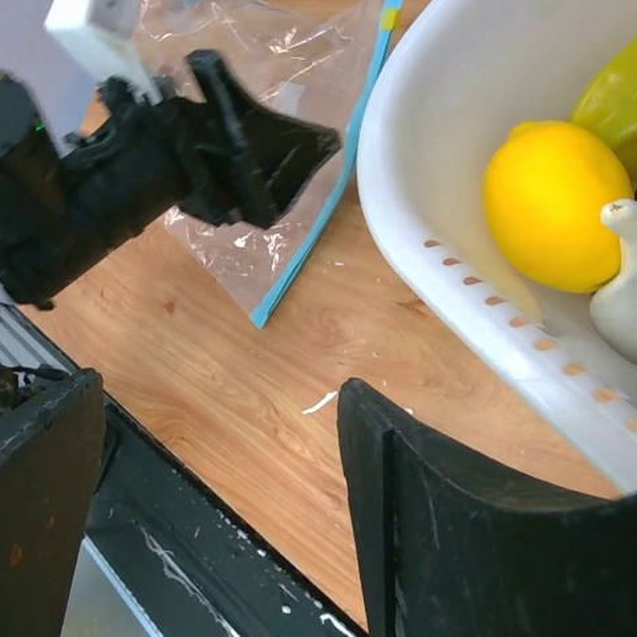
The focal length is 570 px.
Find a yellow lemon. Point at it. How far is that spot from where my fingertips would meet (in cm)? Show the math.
Where the fingertips would meet: at (219, 384), depth: about 14.9 cm
Yellow lemon: at (555, 178), depth: about 25.5 cm
Forward = object depth - fingertip depth = 25.5 - 14.9 = 10.6 cm
Right of the fingertips: about 14.7 cm
Down from the fingertips: about -8.0 cm
Distance = sqrt(forward^2 + right^2 + down^2) = sqrt(10.6^2 + 14.7^2 + (-8.0)^2) = 19.8 cm
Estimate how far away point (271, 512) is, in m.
0.43
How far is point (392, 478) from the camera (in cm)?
9.3
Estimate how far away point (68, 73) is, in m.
0.80
